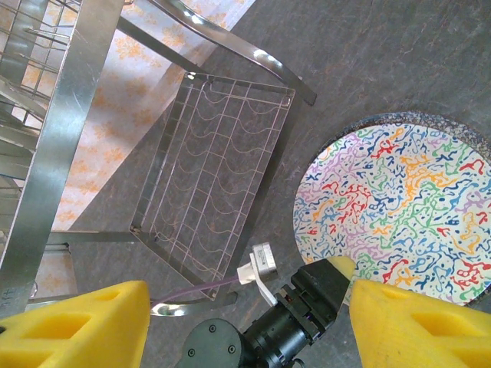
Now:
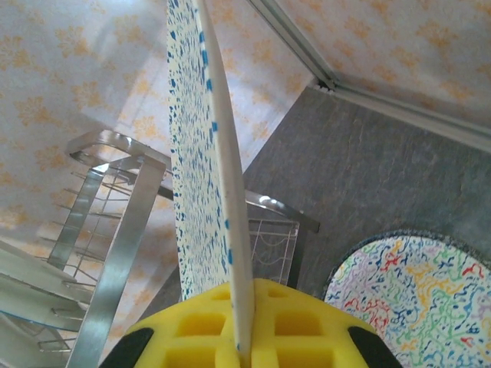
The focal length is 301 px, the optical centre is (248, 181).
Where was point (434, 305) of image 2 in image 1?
[420, 196]
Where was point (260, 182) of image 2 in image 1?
[254, 38]
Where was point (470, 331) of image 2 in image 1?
[449, 222]
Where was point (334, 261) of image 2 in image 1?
[324, 138]
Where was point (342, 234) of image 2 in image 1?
[340, 111]
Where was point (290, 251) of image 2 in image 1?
[279, 122]
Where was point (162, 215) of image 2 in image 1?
[133, 65]
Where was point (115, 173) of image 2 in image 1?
out of view
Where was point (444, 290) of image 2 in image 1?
[435, 182]
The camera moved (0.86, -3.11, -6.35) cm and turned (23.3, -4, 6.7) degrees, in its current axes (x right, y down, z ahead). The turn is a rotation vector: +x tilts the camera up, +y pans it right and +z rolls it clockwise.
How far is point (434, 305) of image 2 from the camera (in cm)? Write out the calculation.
Match in image 1: (420, 196)
Lens distortion: small
Corrected for the turn = (420, 196) rotated by (-23.3, 4, -6.7) degrees = (477, 306)
Shift in x = 477 - 434 = 43 px
Pixels from centre = 477 - 248 = 229 px
Depth = (focal length * move right - pixels from centre * move ahead) / shift = (301 * 0.86 - 229 * (-6.35)) / 43 = (258.86 - (-1454.15)) / 43 = 1713.01 / 43 = 39.8 cm
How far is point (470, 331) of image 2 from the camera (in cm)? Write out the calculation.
Match in image 1: (449, 222)
Lens distortion: small
Corrected for the turn = (449, 222) rotated by (-23.3, 4, -6.7) degrees = (525, 336)
Shift in x = 525 - 470 = 55 px
Pixels from centre = 525 - 248 = 277 px
Depth = (focal length * move right - pixels from centre * move ahead) / shift = (301 * 0.86 - 277 * (-6.35)) / 55 = (258.86 - (-1758.95)) / 55 = 2017.81 / 55 = 36.7 cm
